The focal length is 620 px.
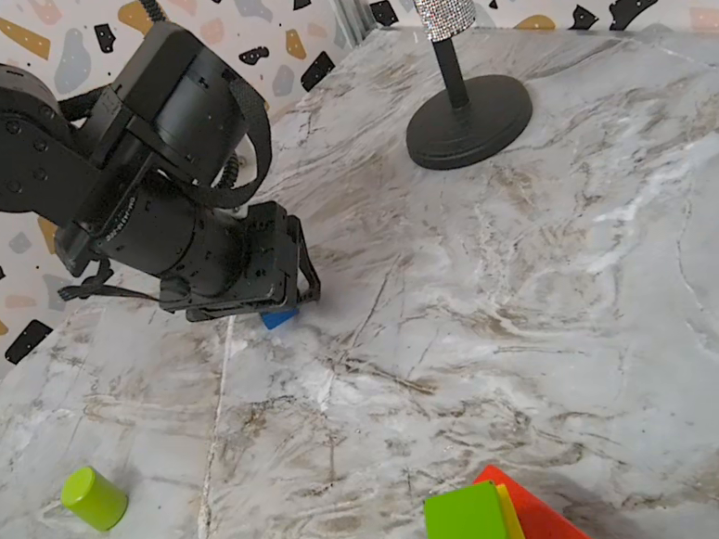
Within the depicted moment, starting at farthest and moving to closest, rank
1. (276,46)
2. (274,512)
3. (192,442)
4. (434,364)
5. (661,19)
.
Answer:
(276,46), (661,19), (192,442), (434,364), (274,512)

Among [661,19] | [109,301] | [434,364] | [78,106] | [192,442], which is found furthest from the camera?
[109,301]

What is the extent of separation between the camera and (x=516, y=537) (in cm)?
25.0

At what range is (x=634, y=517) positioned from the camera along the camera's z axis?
30.4 cm

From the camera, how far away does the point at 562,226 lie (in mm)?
461

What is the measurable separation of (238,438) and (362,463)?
4.16 inches

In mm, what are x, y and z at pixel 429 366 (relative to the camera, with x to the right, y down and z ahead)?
(45, 63, 420)

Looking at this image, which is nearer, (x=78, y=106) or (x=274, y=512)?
(x=78, y=106)

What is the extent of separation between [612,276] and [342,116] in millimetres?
395

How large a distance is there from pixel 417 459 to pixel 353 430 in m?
0.05

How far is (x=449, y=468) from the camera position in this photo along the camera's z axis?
0.36 metres

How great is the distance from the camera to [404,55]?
759 millimetres

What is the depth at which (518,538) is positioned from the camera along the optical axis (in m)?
0.25

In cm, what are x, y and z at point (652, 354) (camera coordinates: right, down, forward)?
(16.5, 4.7, 36.2)

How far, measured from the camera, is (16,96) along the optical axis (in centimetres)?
29.7

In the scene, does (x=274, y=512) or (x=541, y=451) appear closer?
(x=541, y=451)

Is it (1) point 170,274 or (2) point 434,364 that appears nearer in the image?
(1) point 170,274

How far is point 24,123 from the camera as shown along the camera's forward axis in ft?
0.98

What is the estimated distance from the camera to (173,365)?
53.3 cm

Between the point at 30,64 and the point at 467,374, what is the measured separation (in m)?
0.57

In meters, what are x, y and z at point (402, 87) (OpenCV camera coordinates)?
(0.044, -0.184, 0.706)

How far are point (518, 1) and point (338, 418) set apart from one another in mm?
496

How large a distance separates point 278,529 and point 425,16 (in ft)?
1.17
